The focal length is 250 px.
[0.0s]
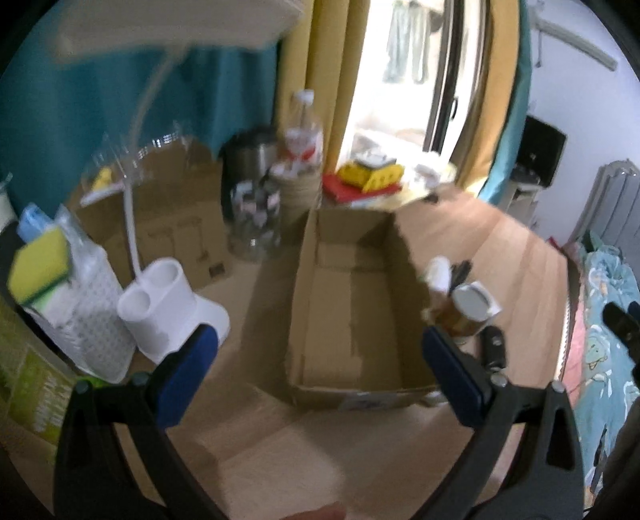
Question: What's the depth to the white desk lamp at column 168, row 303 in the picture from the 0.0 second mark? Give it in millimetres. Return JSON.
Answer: {"result_mm": 212}

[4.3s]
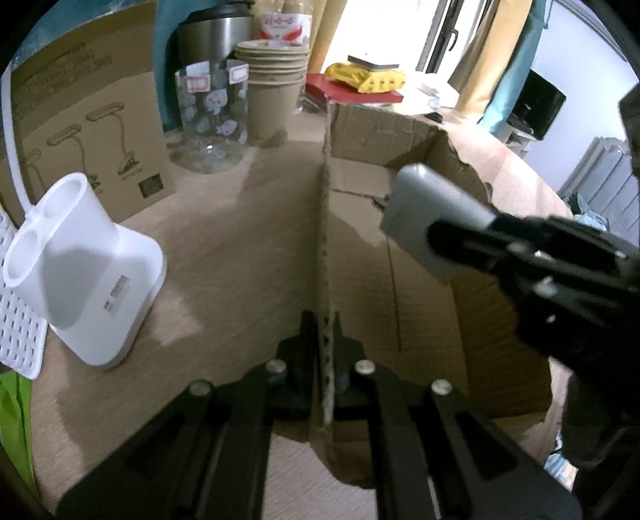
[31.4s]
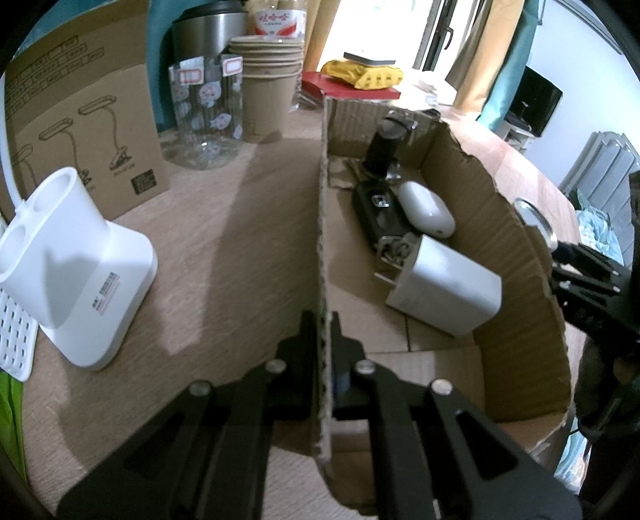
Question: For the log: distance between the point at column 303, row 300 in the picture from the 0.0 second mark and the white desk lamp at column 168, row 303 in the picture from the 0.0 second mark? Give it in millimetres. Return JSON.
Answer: {"result_mm": 144}

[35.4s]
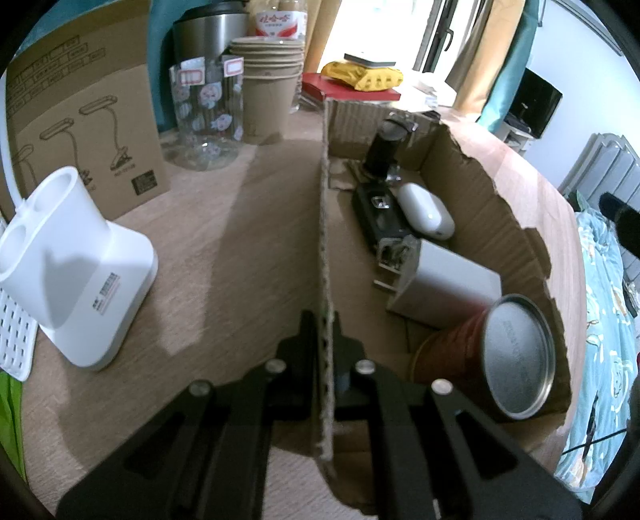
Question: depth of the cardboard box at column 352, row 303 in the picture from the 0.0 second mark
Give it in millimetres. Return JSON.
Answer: {"result_mm": 302}

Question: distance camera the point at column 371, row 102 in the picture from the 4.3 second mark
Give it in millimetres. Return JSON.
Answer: {"result_mm": 332}

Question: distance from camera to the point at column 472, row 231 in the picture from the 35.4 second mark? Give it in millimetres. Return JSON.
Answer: {"result_mm": 160}

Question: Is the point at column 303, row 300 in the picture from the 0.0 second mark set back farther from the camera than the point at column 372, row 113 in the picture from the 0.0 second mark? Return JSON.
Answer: {"result": false}

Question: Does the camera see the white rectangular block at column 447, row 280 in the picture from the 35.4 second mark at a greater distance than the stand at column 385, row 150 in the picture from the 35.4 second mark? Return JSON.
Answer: {"result": false}

